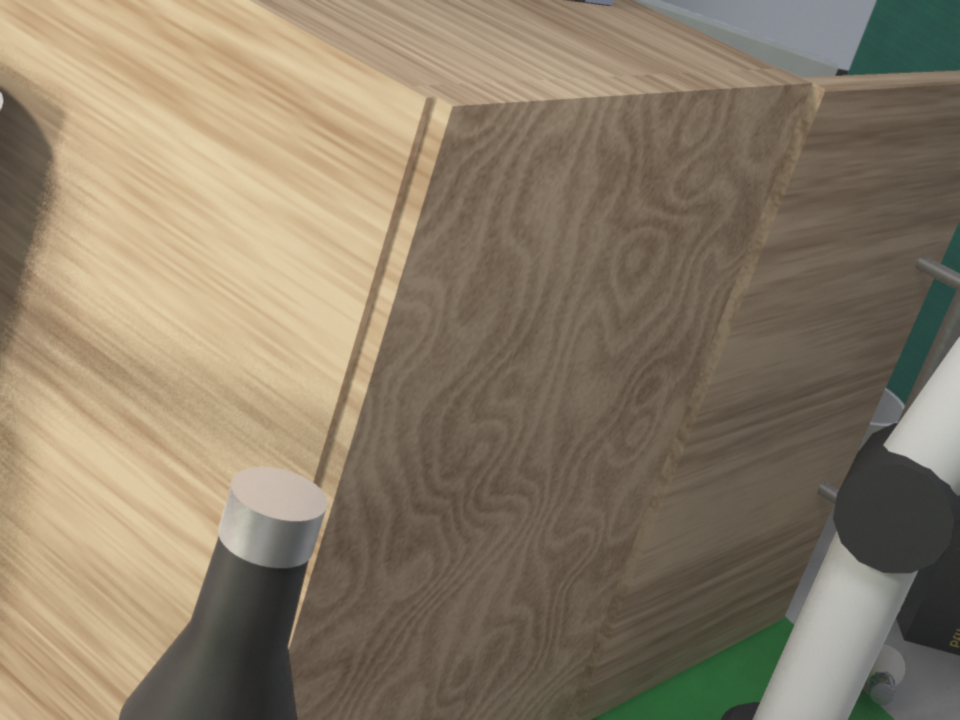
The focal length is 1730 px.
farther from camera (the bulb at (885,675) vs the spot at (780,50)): the spot at (780,50)
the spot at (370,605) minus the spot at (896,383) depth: -2559 millimeters
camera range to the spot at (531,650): 788 millimeters
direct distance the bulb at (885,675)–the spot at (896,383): 2320 millimeters
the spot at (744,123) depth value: 694 millimeters
